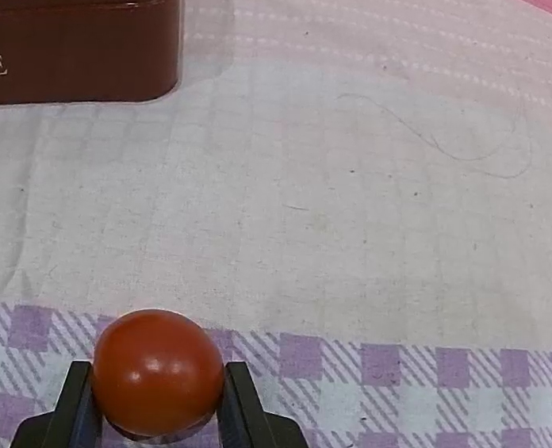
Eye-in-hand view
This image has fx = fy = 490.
How do the spot at [388, 293] and the spot at [212, 67] compare, which is closer to the camera?
spot at [388, 293]
How do the spot at [259, 93] and the spot at [434, 443] compare, which is closer to the camera?
spot at [434, 443]
How do the spot at [419, 13] and the spot at [207, 6] compare, which is closer to the camera?
spot at [207, 6]
What's the camera's distance to the spot at [273, 124] in cm? Just the number.
17.7
Report the point-to-point distance between the spot at [273, 124] and the spot at [388, 293]. I need it in cm. Just the number.
7.2
how far apart the spot at [259, 93] and the spot at [212, 67]
I need it in cm. Just the number.
2.2
